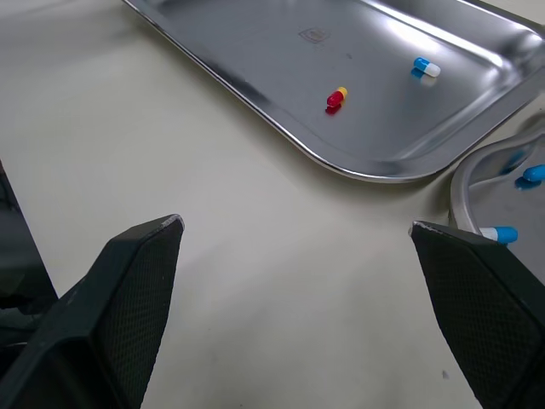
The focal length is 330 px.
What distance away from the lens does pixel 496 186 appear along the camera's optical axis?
0.173 m

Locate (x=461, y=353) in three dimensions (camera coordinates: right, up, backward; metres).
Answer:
(0.043, -0.034, -0.076)

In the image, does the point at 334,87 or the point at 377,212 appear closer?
the point at 377,212

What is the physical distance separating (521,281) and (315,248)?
0.309 ft

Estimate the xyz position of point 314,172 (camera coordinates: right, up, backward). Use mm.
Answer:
(22, 19, -180)

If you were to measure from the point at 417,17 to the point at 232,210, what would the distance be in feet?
0.768

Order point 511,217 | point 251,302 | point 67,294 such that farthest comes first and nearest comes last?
point 511,217 > point 251,302 > point 67,294

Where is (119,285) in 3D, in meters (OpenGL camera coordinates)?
(-0.028, -0.014, -0.061)

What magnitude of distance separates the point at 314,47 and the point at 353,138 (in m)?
0.103

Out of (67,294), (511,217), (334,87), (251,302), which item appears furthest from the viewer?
(334,87)

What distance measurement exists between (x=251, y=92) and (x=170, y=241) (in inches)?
4.63

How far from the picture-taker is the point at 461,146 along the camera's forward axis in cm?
15.8

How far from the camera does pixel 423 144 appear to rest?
18.9 centimetres

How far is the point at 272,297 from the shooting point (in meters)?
0.140

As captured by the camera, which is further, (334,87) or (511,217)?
(334,87)

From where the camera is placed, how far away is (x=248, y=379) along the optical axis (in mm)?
121

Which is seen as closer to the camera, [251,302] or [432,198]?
[251,302]

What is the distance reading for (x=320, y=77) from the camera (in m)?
0.230

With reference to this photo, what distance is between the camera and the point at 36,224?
6.40 inches

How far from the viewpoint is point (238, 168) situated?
0.183m

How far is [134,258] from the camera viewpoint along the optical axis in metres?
0.068

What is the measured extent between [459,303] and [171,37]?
0.219 metres

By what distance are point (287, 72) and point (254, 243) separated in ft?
0.452
